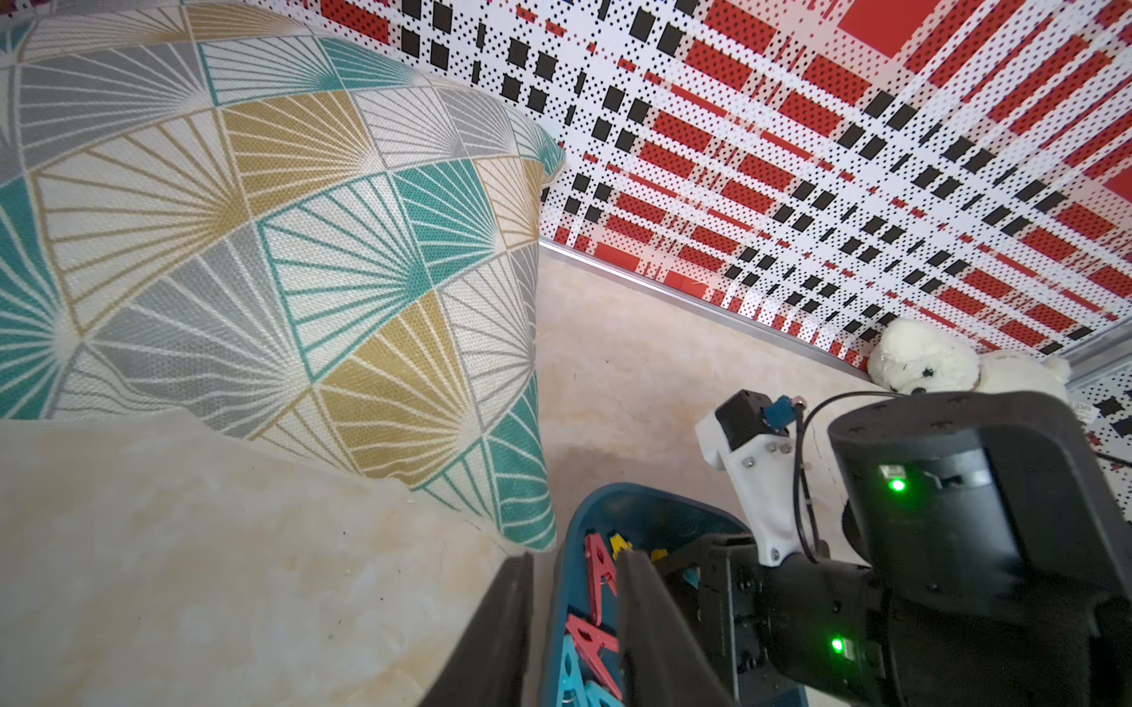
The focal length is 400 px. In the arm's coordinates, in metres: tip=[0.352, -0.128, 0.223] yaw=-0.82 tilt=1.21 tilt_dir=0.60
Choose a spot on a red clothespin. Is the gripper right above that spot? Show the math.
Red clothespin: at (591, 639)
Where the gripper would land: (445, 664)
Gap right in the image ≈ 0.093 m
Gap up in the image ≈ 0.015 m
Image right, in the arm's axes = (cos(yaw), sin(yaw)) = (cos(-0.82), sin(-0.82)) = (0.682, -0.731)
Image up, in the arm's axes = (-sin(yaw), cos(yaw)) = (0.731, 0.682)
Move = gap right * image right + gap up * image up = 0.093 * (0.682, -0.731) + 0.015 * (0.731, 0.682) = (0.074, -0.058) m
New position = tip + move = (0.352, -0.128) + (0.074, -0.058) = (0.426, -0.186) m
Length of the move = sqrt(0.074^2 + (-0.058)^2) = 0.094 m
Lined up (within 0.02 m)? 0.094 >= 0.02, so no
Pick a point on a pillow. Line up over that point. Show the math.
Pillow: at (269, 204)
Where the gripper would land: (445, 664)
Gap right in the image ≈ -0.135 m
Gap up in the image ≈ 0.147 m
Image right, in the arm's axes = (cos(yaw), sin(yaw)) = (cos(-0.82), sin(-0.82)) = (0.682, -0.731)
Image up, in the arm's axes = (-sin(yaw), cos(yaw)) = (0.731, 0.682)
Move = gap right * image right + gap up * image up = -0.135 * (0.682, -0.731) + 0.147 * (0.731, 0.682) = (0.015, 0.199) m
New position = tip + move = (0.352, -0.128) + (0.015, 0.199) = (0.367, 0.071) m
Length of the move = sqrt(0.015^2 + 0.199^2) = 0.200 m
Lined up to begin with (within 0.02 m)? 0.200 >= 0.02, so no
